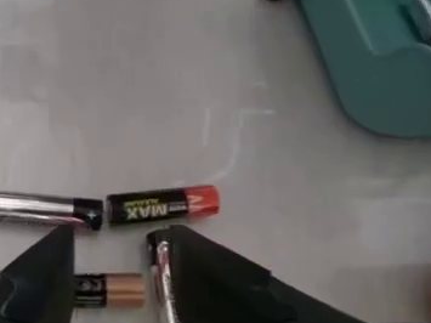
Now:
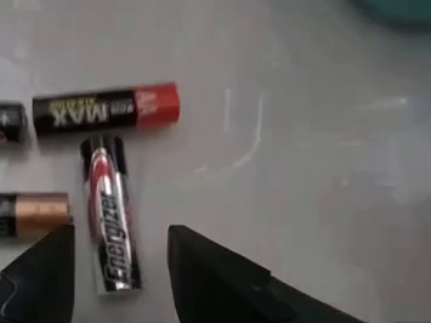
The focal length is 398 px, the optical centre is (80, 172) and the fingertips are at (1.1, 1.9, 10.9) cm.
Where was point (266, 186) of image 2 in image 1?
[281, 268]
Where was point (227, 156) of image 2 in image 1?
[253, 244]
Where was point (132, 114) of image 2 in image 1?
[185, 211]
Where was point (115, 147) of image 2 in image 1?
[175, 239]
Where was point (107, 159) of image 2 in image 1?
[169, 249]
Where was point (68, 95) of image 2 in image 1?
[135, 194]
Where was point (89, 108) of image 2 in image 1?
[153, 207]
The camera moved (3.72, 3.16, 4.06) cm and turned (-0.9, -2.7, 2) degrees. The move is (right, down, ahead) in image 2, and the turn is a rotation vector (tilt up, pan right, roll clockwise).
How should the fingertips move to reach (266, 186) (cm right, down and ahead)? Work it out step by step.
Same point in image 1: (281, 268)
Lens distortion: small
With the camera's turn undone = (281, 268) rotated by (0.9, 2.7, -2) degrees = (308, 256)
Parallax in y = 256 - 186 = 70 px
Pixels from centre = 256 - 172 = 84 px
Depth = (focal length * move down - pixels from centre * move ahead) / parallax = (398 * 3.16 - 84 * 4.06) / 70 = (1257.68 - 341.04) / 70 = 916.64 / 70 = 13.1 cm
Right of the camera = (x - centre x) * depth / focal length = (266 - 80) * 13.1 / 398 = 6.1 cm
Down from the camera = (y - centre y) * depth / focal length = (186 - 172) * 13.1 / 398 = 0.5 cm
Offset = (right, down, depth) - fingertips = (6.1, 0.5, 13.1) - (1.1, 1.9, 10.9) = (5.0, -1.4, 2.2) cm
Between the fingers? no
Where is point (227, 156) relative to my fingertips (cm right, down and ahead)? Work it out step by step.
Same point in image 1: (253, 244)
Lens distortion: small
With the camera's turn undone = (253, 244) rotated by (0.9, 2.7, -2) degrees = (278, 233)
Parallax in y = 233 - 156 = 77 px
Pixels from centre = 233 - 172 = 61 px
Depth = (focal length * move down - pixels from centre * move ahead) / parallax = (398 * 3.16 - 61 * 4.06) / 77 = (1257.68 - 247.66) / 77 = 1010.02 / 77 = 13.1 cm
Right of the camera = (x - centre x) * depth / focal length = (227 - 80) * 13.1 / 398 = 4.8 cm
Down from the camera = (y - centre y) * depth / focal length = (156 - 172) * 13.1 / 398 = -0.5 cm
Offset = (right, down, depth) - fingertips = (4.8, -0.5, 13.1) - (1.1, 1.9, 10.9) = (3.7, -2.4, 2.2) cm
Between the fingers? no
